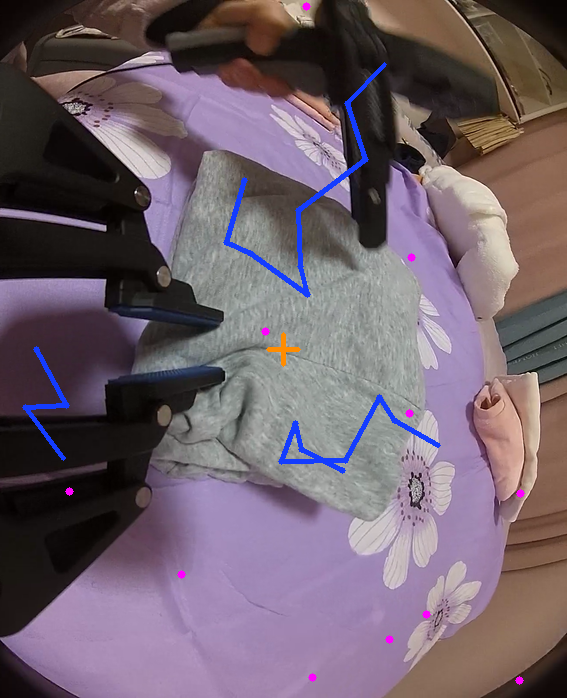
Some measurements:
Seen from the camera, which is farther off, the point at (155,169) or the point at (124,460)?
the point at (155,169)
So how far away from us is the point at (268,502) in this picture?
141mm
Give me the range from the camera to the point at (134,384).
68mm
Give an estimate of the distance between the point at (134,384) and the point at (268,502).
115mm
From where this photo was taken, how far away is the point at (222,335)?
125mm
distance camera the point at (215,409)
108mm
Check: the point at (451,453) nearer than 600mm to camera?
yes
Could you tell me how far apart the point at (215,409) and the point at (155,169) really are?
186mm
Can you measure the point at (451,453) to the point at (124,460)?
426mm
